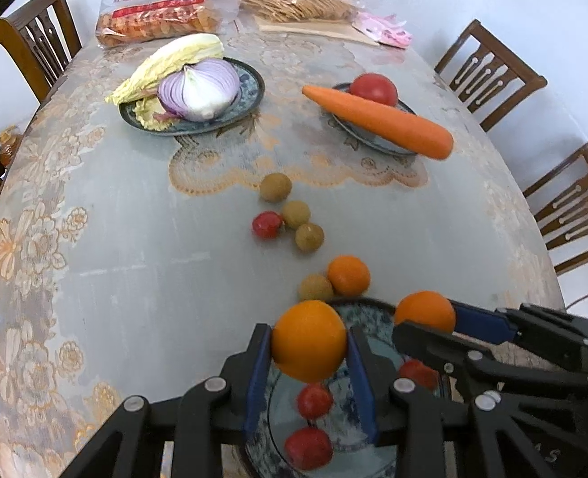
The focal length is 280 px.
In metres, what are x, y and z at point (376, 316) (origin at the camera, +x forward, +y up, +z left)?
(0.204, -0.061, -0.065)

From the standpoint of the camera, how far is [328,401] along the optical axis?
15.8cm

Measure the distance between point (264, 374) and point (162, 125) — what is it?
0.262m

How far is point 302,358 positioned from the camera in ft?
0.335

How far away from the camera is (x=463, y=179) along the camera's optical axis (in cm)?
33.8

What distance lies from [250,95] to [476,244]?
331 millimetres

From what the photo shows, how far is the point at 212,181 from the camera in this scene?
24.6 centimetres

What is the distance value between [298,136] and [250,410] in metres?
0.281

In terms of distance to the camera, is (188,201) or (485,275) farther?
(485,275)

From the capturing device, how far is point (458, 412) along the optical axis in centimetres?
6.0

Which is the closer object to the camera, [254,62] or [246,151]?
[246,151]

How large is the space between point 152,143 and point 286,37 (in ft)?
1.203

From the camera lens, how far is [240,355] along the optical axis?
3.65 inches

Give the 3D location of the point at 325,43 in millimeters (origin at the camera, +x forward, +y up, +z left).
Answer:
(447, 393, -57)

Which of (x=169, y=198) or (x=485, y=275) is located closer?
(x=169, y=198)

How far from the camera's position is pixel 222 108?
0.254 m

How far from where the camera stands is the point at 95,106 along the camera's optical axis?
26.7 centimetres
